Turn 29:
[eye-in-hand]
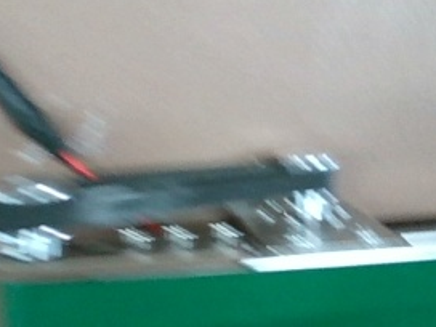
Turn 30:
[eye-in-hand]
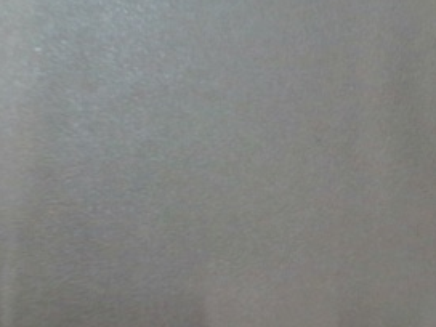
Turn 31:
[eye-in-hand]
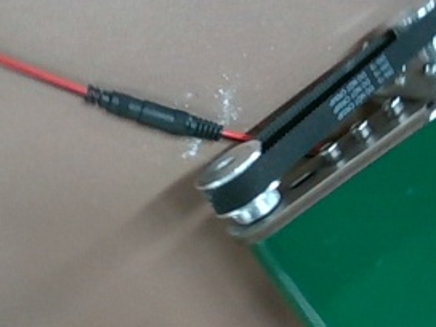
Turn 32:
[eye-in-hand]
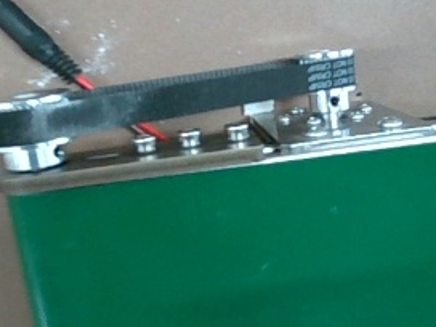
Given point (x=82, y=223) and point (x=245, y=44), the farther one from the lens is point (x=245, y=44).
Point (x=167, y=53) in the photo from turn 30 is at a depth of 15.8 centimeters.
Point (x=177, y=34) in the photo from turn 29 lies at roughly 24.4 centimeters from the camera.
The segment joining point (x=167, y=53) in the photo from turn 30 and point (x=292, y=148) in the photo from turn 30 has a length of 4.0 centimeters.
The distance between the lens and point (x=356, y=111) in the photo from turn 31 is 24.4 centimeters.
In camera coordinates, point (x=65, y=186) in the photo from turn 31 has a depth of 26.6 centimeters.
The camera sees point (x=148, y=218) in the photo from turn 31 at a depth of 27.7 centimeters.
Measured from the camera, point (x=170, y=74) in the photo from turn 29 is 24.7 centimeters away.
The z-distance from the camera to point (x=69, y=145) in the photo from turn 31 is 26.4 centimeters.
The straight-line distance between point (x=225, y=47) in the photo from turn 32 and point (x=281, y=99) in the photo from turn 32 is 4.4 centimeters.
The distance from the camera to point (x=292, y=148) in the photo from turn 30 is 15.9 centimeters.
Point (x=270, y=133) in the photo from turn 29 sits 25.9 centimeters from the camera.
